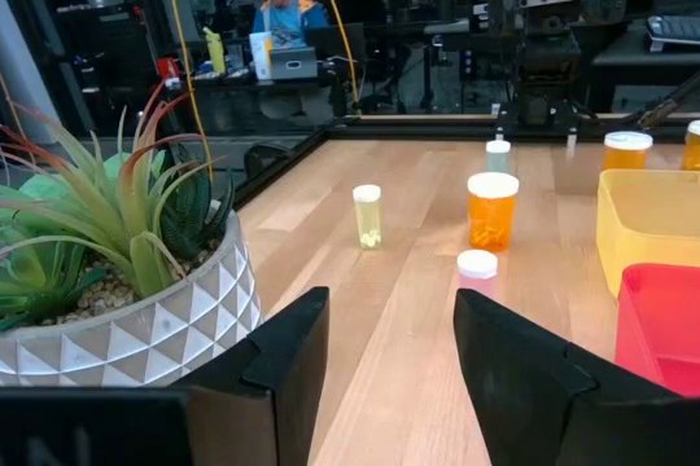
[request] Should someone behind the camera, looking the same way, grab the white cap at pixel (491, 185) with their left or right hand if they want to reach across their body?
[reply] left
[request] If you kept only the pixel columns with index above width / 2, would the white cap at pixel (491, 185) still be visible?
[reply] yes
